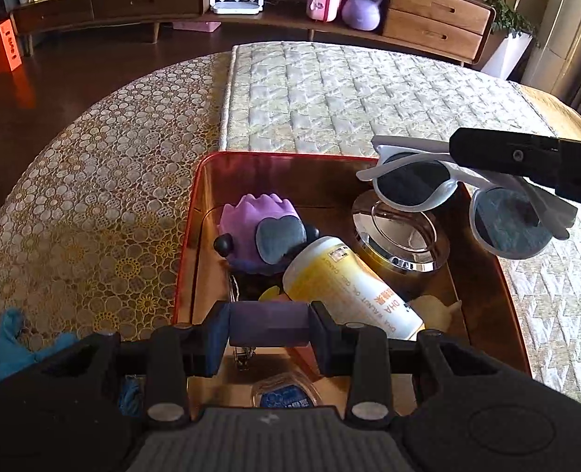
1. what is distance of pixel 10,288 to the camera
Approximately 20.4 centimeters
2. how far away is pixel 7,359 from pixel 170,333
Approximately 14.5 centimeters
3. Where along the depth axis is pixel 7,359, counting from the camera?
Approximately 14.3 centimeters
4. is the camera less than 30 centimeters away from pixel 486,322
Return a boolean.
True
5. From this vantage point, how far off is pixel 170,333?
Approximately 9.3 centimeters
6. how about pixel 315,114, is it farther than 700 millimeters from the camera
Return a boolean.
False
